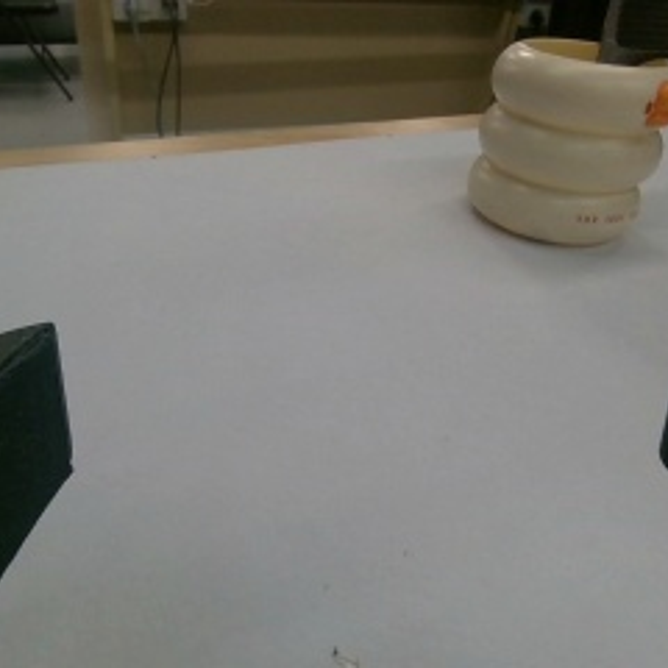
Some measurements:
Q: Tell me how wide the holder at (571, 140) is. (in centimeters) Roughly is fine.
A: about 10 centimeters
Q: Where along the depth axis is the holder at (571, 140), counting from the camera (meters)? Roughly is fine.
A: about 0.32 meters
